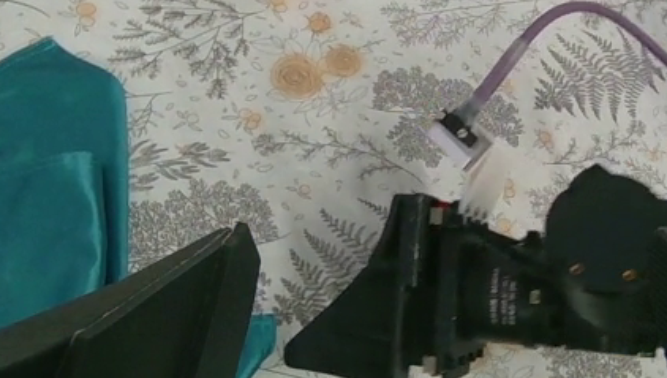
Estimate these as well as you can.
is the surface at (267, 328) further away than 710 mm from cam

no

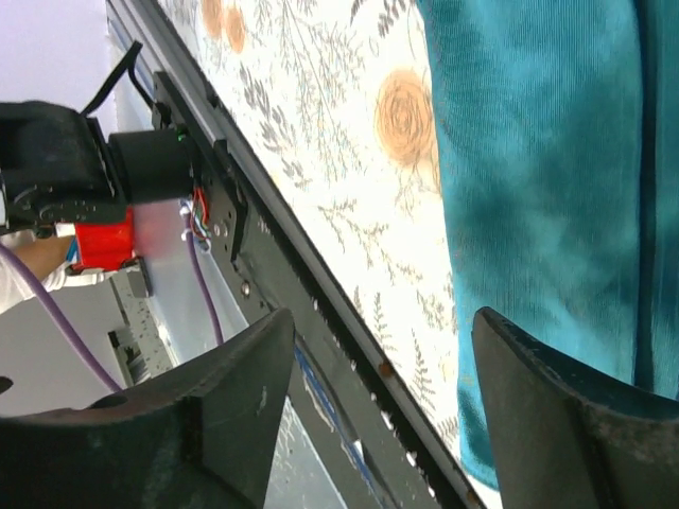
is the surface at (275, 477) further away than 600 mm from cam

no

